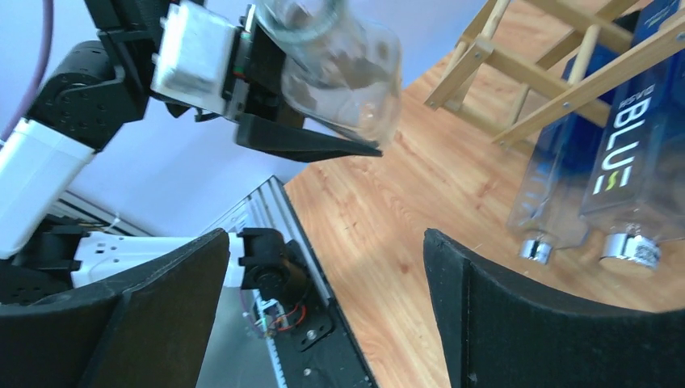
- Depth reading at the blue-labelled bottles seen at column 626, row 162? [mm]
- ~282 millimeters
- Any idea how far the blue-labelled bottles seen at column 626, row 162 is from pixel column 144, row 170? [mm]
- ~750 millimeters
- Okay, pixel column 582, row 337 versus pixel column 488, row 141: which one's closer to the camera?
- pixel column 582, row 337
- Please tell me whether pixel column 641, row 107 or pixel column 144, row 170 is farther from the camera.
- pixel column 144, row 170
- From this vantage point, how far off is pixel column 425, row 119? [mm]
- ~668 millimeters
